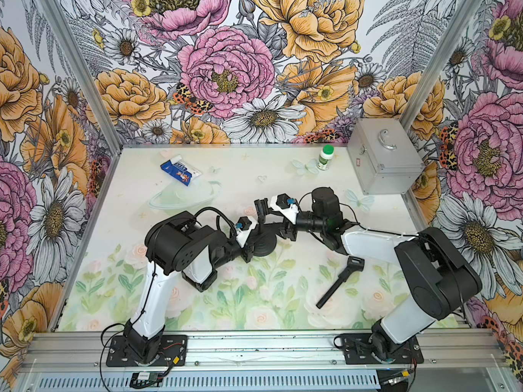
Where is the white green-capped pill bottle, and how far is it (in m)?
(326, 153), 1.096 m
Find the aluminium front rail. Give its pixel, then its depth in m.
(58, 349), 0.787 m
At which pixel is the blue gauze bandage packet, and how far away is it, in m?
(185, 173), 1.097 m
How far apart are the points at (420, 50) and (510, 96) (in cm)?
32.7
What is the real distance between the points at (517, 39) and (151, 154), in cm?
120.6
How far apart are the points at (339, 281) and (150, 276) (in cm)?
55.5
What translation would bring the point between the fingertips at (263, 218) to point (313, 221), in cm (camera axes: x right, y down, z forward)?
13.0, -0.6, -8.0
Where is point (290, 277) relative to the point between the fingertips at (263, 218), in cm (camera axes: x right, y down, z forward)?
8.5, 18.3, 2.2
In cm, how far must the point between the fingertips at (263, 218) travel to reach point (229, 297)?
24.8
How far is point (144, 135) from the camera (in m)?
1.242
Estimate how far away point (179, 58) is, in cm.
97.3
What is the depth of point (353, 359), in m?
0.739
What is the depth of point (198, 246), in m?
0.626
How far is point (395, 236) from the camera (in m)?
0.557
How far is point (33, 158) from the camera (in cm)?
78.0
